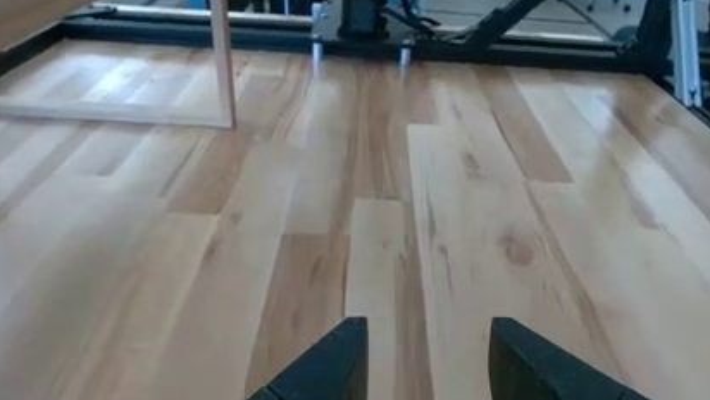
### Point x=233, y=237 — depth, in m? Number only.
0.362

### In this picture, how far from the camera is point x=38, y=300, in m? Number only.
0.304

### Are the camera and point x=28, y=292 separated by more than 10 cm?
Yes.

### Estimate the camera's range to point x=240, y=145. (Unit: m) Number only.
0.479

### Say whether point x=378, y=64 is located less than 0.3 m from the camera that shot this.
No.

